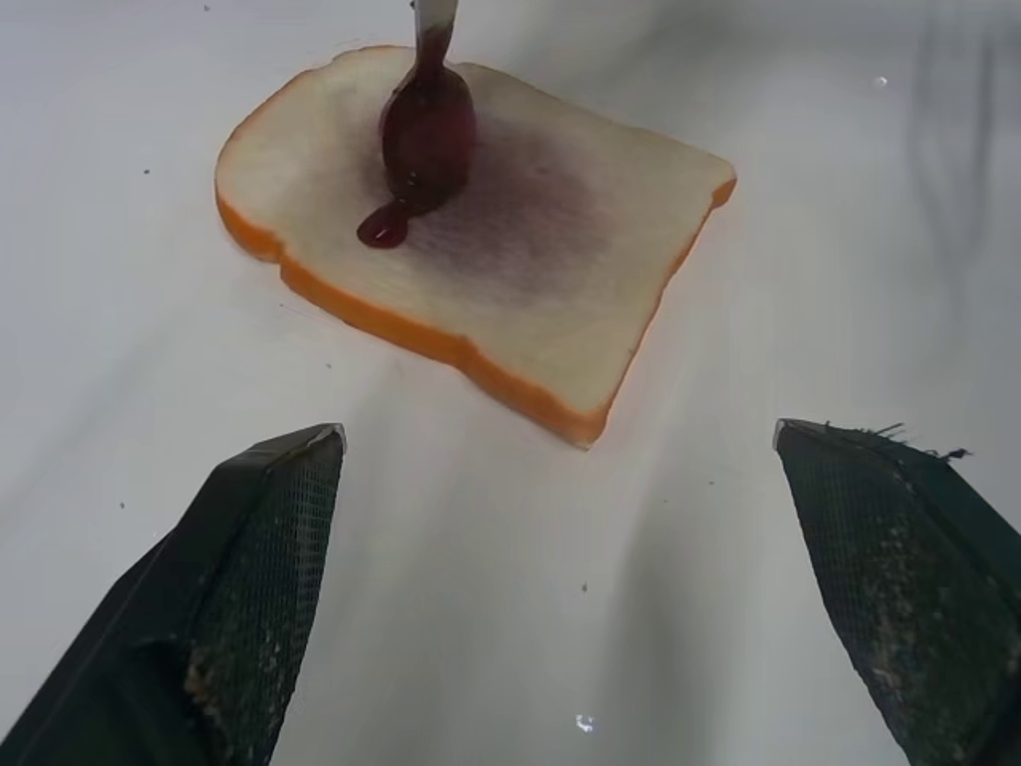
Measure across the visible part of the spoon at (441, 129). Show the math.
Actual size ≈ 2.6 cm
Opposite edges: (382, 117), (476, 136)
Apparent size = √((476 − 382)² + (136 − 117)²) = 96 px
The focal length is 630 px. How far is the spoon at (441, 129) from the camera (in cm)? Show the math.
Distance = focal length × actual size / apparent size = 630 × 2.6 / 96 = 17.1 cm
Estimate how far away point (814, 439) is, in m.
0.090
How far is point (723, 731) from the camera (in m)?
0.124
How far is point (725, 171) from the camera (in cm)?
19.2
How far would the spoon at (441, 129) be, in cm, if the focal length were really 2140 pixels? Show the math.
Distance = focal length × actual size / apparent size = 2140 × 2.6 / 96 = 58.0 cm
